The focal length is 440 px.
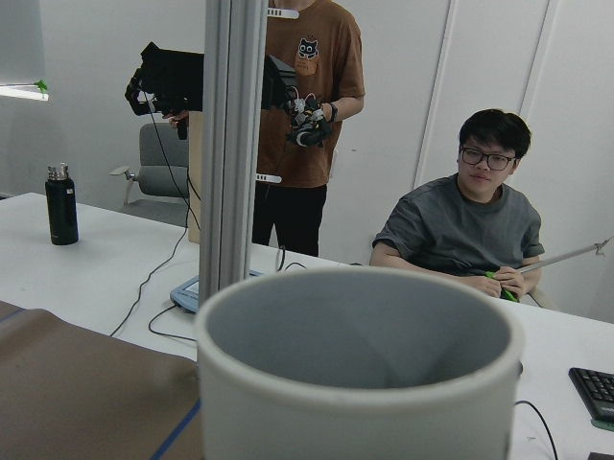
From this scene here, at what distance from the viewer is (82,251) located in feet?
4.065

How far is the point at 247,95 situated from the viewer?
496 millimetres

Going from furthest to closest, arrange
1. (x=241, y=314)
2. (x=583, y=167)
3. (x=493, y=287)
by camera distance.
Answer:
(x=583, y=167) → (x=493, y=287) → (x=241, y=314)

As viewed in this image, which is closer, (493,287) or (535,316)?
(535,316)

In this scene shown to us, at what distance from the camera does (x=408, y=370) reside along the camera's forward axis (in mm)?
149

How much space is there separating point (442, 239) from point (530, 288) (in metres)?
0.344

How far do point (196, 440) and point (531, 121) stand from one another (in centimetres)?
214.5

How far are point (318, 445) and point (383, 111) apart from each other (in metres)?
2.368

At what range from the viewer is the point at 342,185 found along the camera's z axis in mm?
2521

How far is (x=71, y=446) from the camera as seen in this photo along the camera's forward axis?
0.530 meters

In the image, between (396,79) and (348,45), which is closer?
(348,45)

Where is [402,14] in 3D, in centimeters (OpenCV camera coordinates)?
(45.8, -104.1, 215.5)

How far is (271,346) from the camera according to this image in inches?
5.80

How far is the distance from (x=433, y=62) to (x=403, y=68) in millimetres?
145

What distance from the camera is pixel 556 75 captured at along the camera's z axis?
2.049 m

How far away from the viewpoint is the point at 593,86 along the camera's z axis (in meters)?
2.023

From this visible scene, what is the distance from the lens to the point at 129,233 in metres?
1.384

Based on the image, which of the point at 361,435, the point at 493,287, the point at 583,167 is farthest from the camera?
the point at 583,167

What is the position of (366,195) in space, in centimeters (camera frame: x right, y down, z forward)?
(32.6, -18.9, 250.1)

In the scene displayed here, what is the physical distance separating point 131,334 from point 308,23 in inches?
47.96

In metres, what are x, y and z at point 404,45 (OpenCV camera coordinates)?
(0.476, -0.908, 2.197)

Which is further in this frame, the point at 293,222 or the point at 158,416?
the point at 293,222

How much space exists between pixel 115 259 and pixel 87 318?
0.967ft
